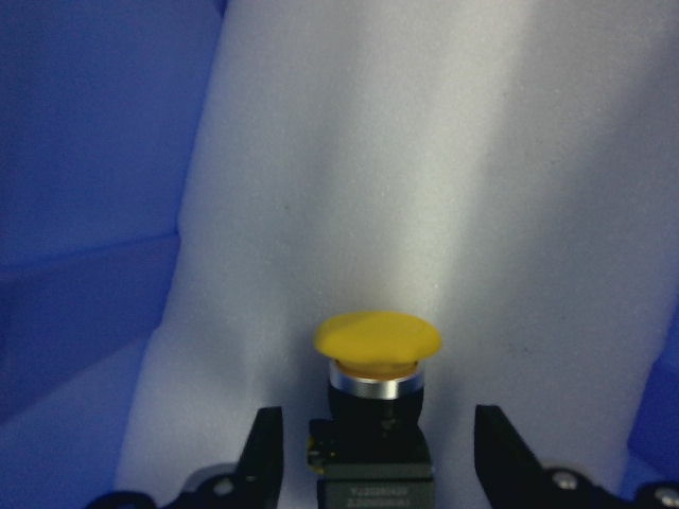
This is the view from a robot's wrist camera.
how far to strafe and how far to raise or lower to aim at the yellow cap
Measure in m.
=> 0.002 meters to the left, 0.033 meters up
